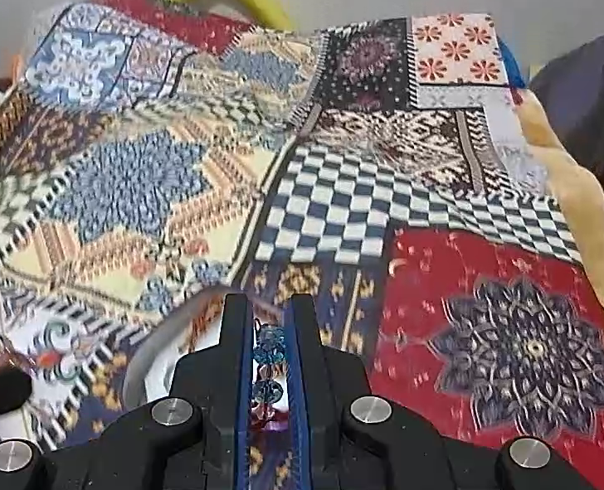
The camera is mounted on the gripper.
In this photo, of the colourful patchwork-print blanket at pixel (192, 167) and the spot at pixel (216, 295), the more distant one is the colourful patchwork-print blanket at pixel (192, 167).
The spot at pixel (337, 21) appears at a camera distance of 137.1 cm.
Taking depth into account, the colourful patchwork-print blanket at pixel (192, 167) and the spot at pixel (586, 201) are 37.5 cm apart.
